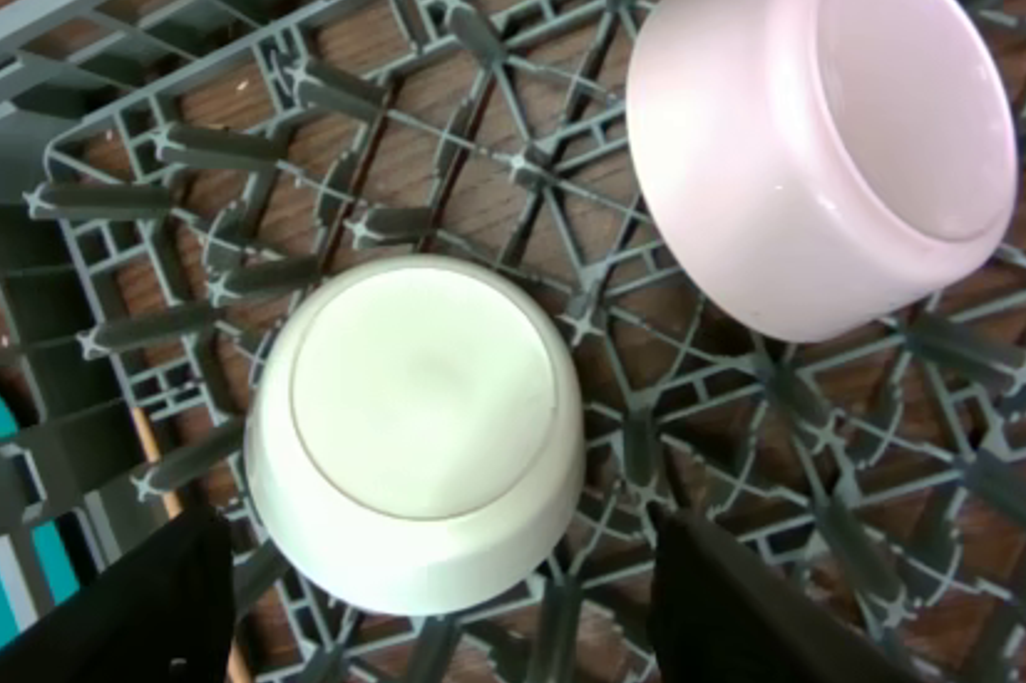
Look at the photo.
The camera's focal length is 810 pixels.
(1) What's the distance to the white cup at (821, 108) from the camera position (centimeters)? Answer in a sentence.
Solution: The estimated depth of the white cup at (821, 108) from the camera is 19.0 cm.
(2) What does the white bowl at (411, 448) measure across (centimeters)? Answer in a sentence.
Solution: The white bowl at (411, 448) measures 10.1 cm across.
(3) Tell me the distance between the camera and the white bowl at (411, 448). Measure in centimeters. Answer in a sentence.
Solution: The distance from the camera to the white bowl at (411, 448) comes out to 23.5 cm.
